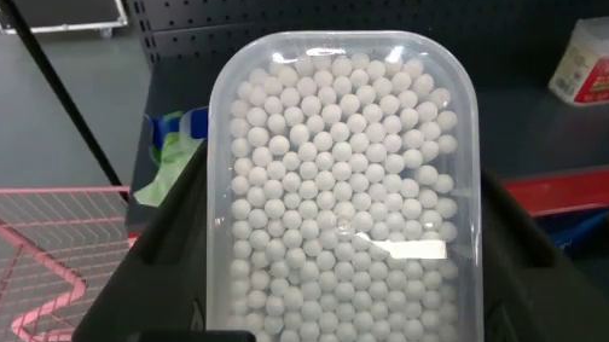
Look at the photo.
I'd like to know which is nearer the camera: pixel (531, 104) or pixel (4, 171).
Answer:
That's pixel (531, 104).
is the camera less than 0.9 ft away from pixel (396, 21)
Answer:
no
How far apart are pixel (116, 115) and pixel (4, 171) in real space, point to point?
Answer:
Just about 1.6 ft.
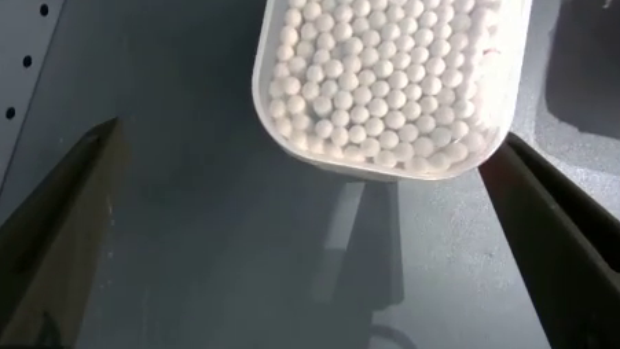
I'd like to know which is nearer the camera: the cotton-swab box @ (400, 32) or pixel (256, 298).
Answer:
That's the cotton-swab box @ (400, 32).
is the camera less than 0.2 ft away from pixel (499, 37)
Answer:
no
How far apart are pixel (212, 296) and pixel (450, 4) in real space, point to point?
Answer:
Just about 0.5 ft.
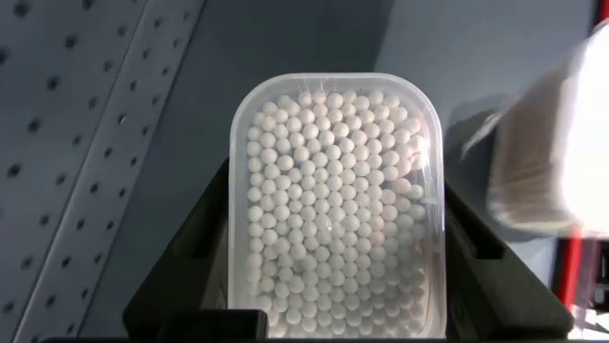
I'd like to know which is nearer the camera: the tub @ (332, 206) or pixel (119, 88).
Answer:
That's the tub @ (332, 206).
is the camera less than 0.2 ft away from pixel (185, 272)
Answer:
no
How far apart are pixel (219, 306) and pixel (446, 157) in real space, point to point?
Answer:
Just about 0.6 ft.
